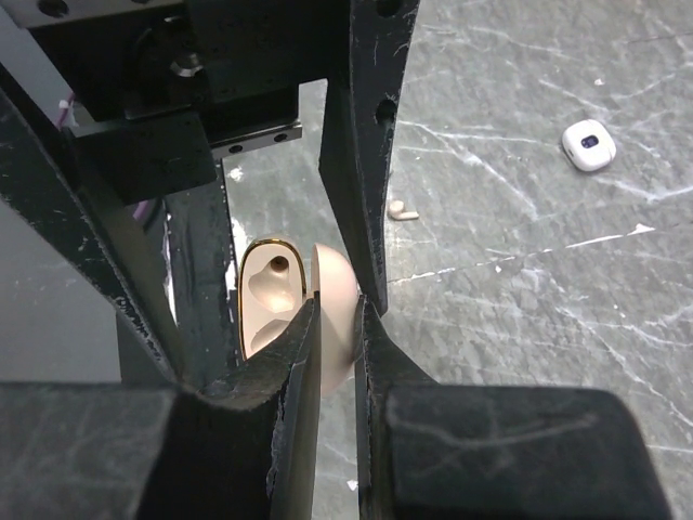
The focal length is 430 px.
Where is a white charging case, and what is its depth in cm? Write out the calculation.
Location: (588, 143)
Edge pixels: (577, 122), (600, 168)
Size in the image = √((600 − 577)² + (168 − 122)²) = 51 px
True size ≈ 5.4 cm
Distance from the camera = focal length × true size ÷ size in the image = 430 × 5.4 ÷ 51 = 45.5 cm
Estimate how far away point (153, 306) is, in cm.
14.2
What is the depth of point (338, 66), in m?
0.13
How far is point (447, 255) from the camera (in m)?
0.43
